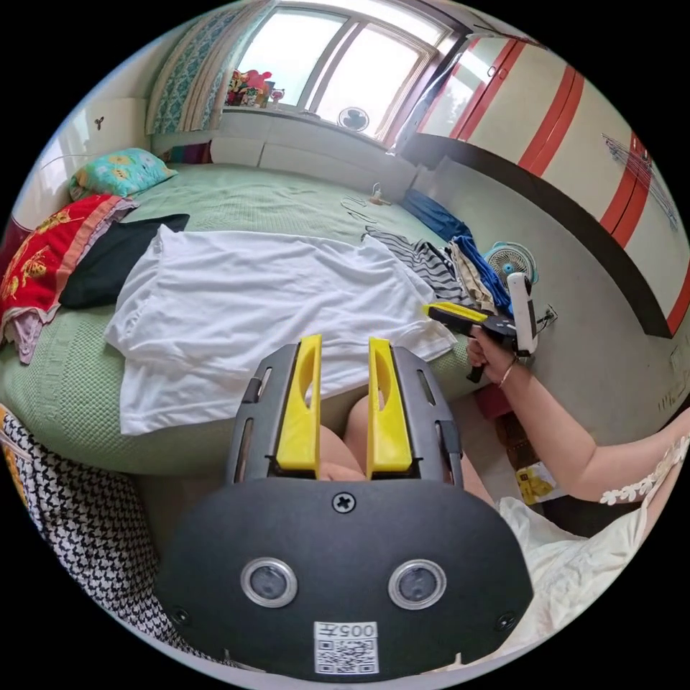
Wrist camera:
Does the camera see point [199, 375] at a greater distance than point [198, 298]? Answer in JSON. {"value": false}
What distance is point [239, 394] from the camera at? Measure in cm. Answer in JSON. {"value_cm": 23.3}
Kindly provide the distance between point [382, 197] and the white shirt @ [265, 302]. Measure in cm. Answer in JSON. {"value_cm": 183.2}
Camera-to-white shirt @ [265, 302] range? Measure in cm. Answer in JSON. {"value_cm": 32.0}
For point [439, 414] and point [253, 236], whose distance to the camera is larger? Answer in JSON. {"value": "point [253, 236]"}
Tell me how far it is between point [253, 236] and point [198, 298]. Measure in cm. Answer in JSON. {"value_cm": 23.0}
